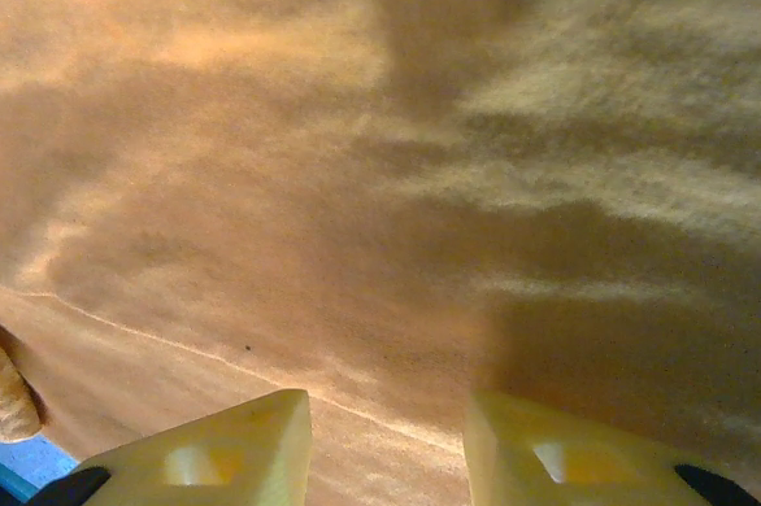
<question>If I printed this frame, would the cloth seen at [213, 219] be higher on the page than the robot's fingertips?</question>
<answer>Yes.</answer>
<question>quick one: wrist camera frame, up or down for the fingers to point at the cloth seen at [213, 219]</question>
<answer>Move up in the image.</answer>
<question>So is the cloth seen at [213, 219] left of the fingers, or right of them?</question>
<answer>left</answer>
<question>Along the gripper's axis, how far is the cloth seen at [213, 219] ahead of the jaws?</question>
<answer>That'd be 0.035 metres.</answer>
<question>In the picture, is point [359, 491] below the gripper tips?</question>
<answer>Yes.</answer>
